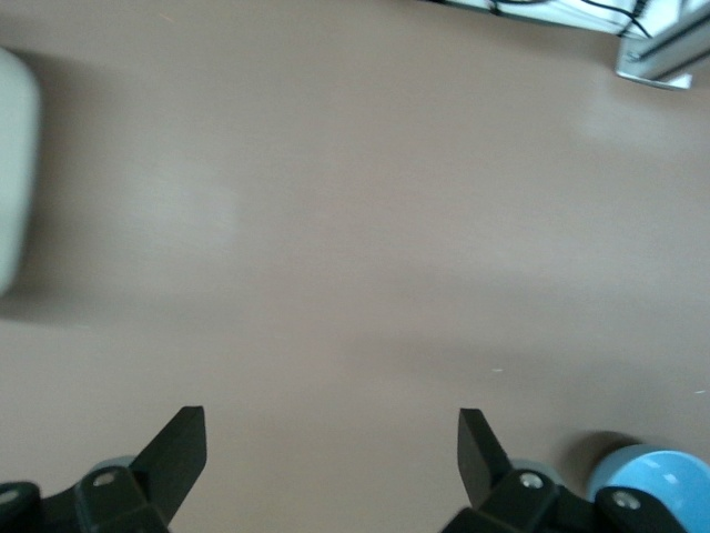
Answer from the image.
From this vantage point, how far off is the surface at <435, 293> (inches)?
around 18.2 inches

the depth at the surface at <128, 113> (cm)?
around 43.2 centimetres

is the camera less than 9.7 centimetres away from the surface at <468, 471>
no

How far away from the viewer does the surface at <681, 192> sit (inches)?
around 18.5 inches

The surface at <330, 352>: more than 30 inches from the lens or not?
no

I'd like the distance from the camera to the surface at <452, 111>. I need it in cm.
around 45.1 centimetres

